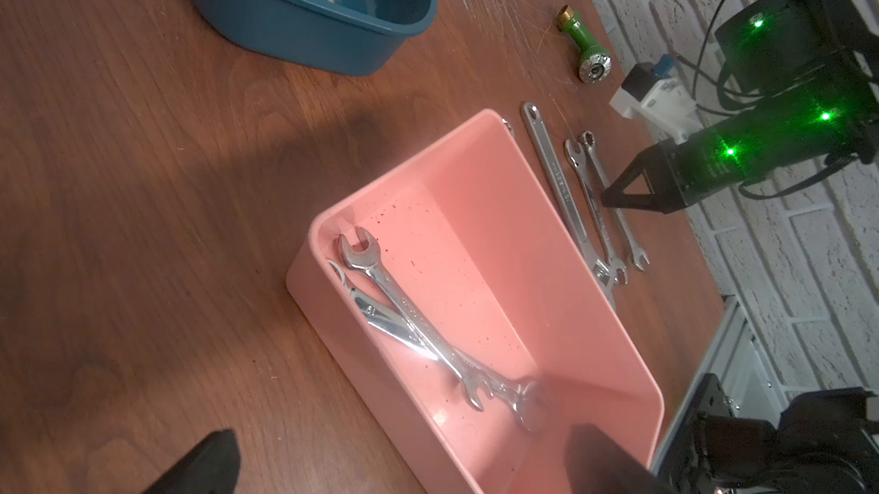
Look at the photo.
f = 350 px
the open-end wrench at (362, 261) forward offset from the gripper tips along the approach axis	138 mm.
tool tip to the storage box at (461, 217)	202 mm.
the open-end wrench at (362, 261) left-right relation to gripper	Left.
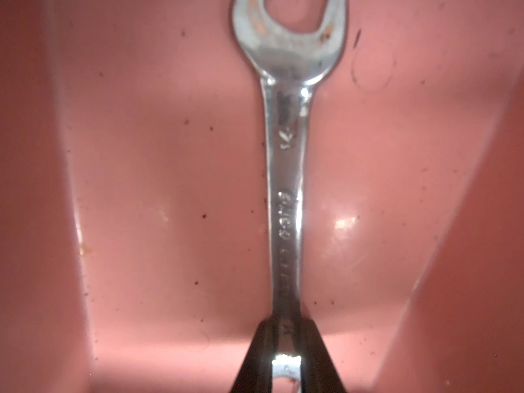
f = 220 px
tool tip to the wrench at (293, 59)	93 mm.
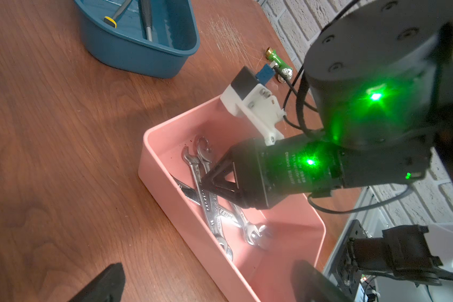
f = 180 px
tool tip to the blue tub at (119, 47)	256 mm.
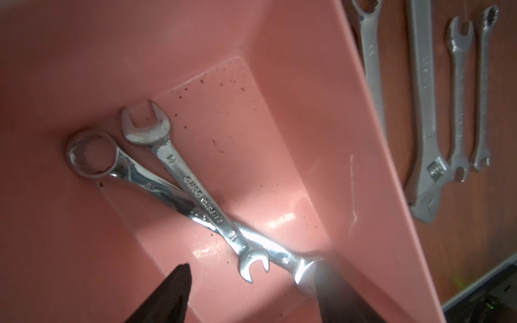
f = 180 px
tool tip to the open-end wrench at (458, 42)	296 mm.
